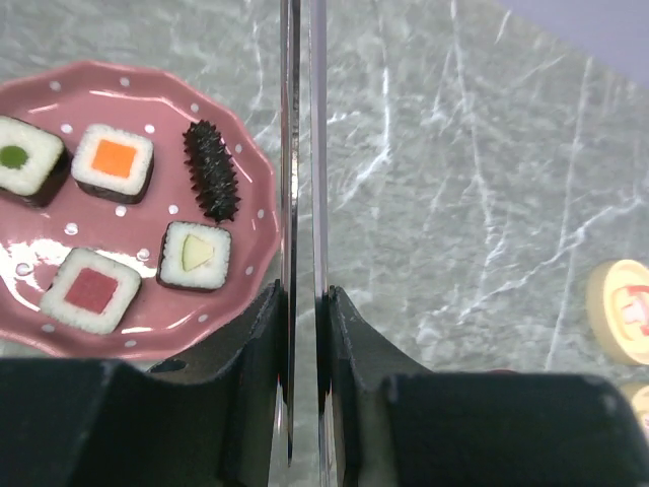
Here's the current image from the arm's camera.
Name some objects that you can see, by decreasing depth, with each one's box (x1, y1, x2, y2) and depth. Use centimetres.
- round yellow toy: [586, 260, 649, 365], 43.2 cm
- pink plate: [0, 62, 279, 360], 28.1 cm
- sushi roll: [184, 120, 240, 223], 26.6 cm
- sushi roll: [156, 221, 231, 292], 24.7 cm
- sushi roll: [72, 124, 154, 204], 24.0 cm
- sushi roll: [0, 116, 70, 207], 22.3 cm
- sushi roll: [40, 248, 141, 335], 22.0 cm

